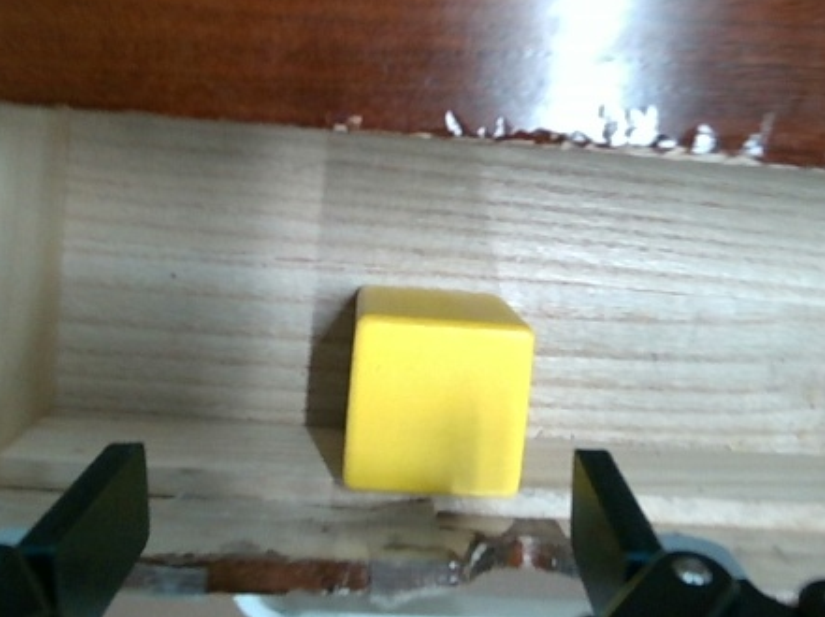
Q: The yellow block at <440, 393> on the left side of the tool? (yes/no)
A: No
